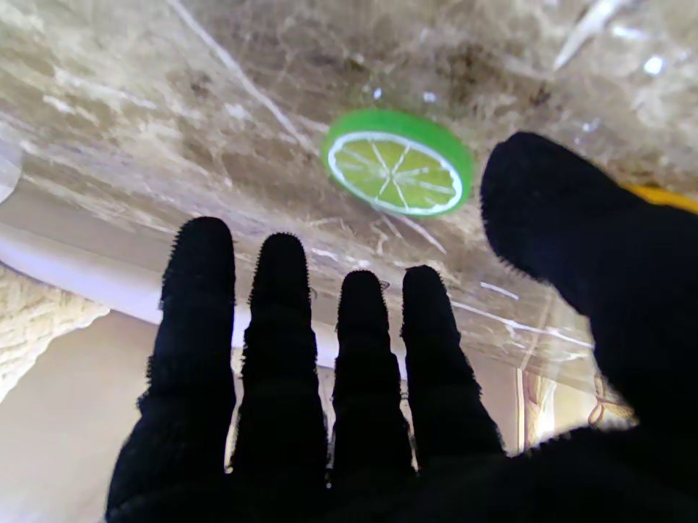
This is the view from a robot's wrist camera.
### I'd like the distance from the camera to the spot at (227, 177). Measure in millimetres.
209 millimetres.

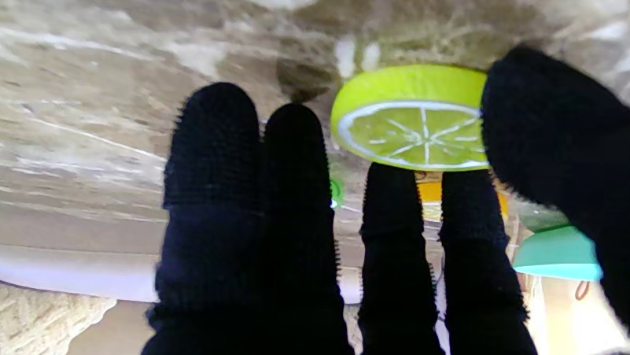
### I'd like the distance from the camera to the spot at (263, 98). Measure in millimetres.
120 millimetres.

